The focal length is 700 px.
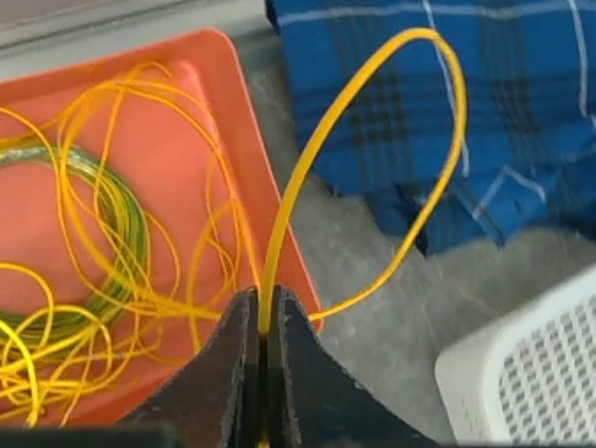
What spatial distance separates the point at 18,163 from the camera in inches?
14.88

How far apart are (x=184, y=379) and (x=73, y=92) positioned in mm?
334

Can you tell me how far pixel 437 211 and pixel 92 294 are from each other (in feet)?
0.691

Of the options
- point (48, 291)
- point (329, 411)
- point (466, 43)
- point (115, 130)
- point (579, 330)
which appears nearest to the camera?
point (329, 411)

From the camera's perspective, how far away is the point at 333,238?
465 millimetres

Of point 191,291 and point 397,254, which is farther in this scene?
point 397,254

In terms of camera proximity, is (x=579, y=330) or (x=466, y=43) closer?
(x=466, y=43)

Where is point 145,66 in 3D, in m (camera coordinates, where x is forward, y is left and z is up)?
(0.404, 0.090, 0.093)

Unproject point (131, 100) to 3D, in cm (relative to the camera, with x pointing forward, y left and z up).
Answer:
(40.8, 9.9, 7.4)

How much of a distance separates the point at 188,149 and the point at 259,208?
2.25 inches

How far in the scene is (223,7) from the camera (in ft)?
1.501

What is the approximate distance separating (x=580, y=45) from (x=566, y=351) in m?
0.234

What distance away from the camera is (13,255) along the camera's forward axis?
0.376 metres

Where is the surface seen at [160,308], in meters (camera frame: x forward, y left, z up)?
(0.408, 0.082, -0.050)

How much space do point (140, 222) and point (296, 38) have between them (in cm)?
13.9

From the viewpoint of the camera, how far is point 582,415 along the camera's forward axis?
0.547 metres

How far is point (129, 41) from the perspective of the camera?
431mm

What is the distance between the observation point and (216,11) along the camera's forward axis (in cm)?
45.6

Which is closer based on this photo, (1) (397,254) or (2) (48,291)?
(2) (48,291)

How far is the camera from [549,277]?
543mm

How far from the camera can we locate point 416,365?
488mm

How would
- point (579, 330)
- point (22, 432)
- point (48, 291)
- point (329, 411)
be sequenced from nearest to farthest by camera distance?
point (22, 432) → point (329, 411) → point (48, 291) → point (579, 330)

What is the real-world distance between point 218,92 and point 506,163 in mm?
181
